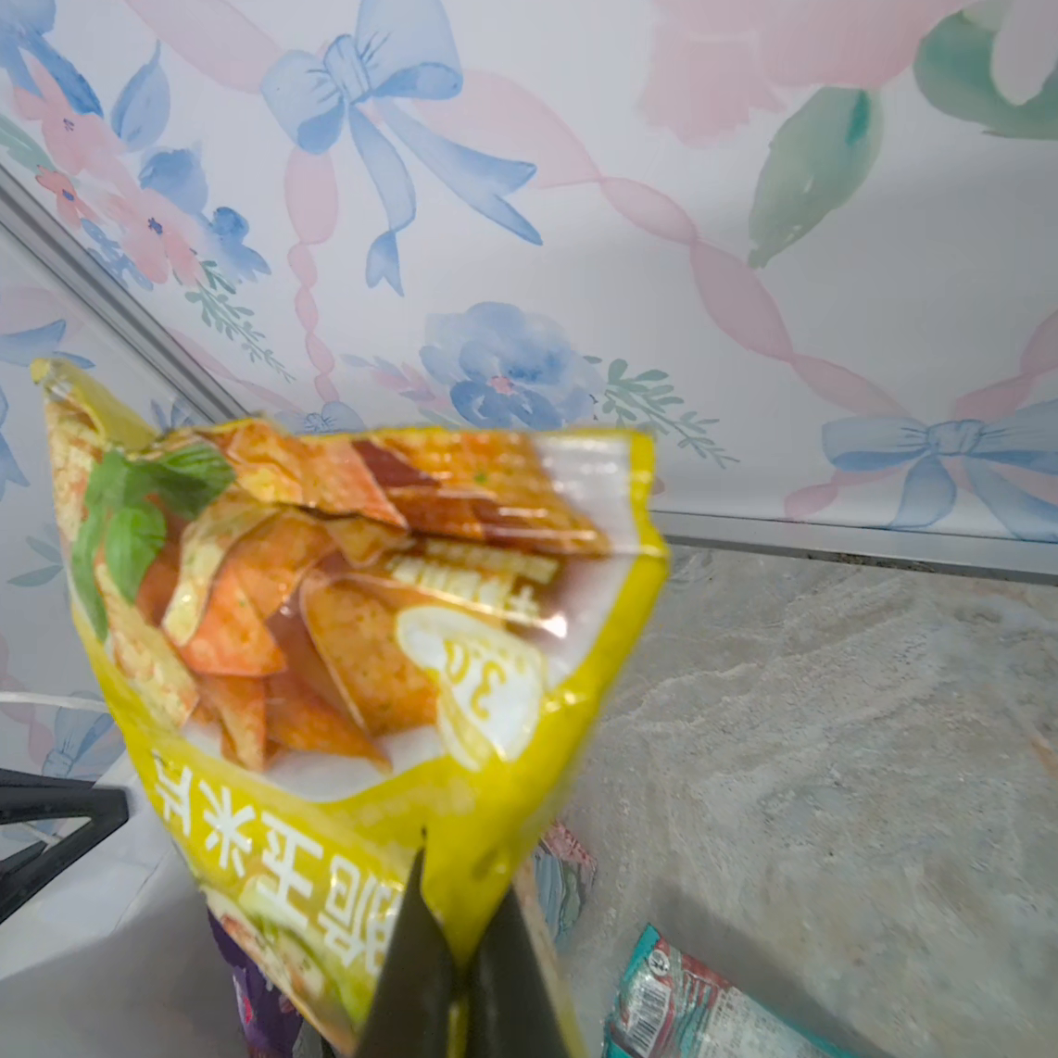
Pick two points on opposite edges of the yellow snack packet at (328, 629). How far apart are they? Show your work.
True span ≈ 8.5 cm
Opposite edges: (284, 991), (353, 434)
Apparent span = √((353 − 284)² + (991 − 434)²) = 561 px
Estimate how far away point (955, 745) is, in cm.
36.3
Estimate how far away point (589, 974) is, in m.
0.39
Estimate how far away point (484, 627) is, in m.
0.08
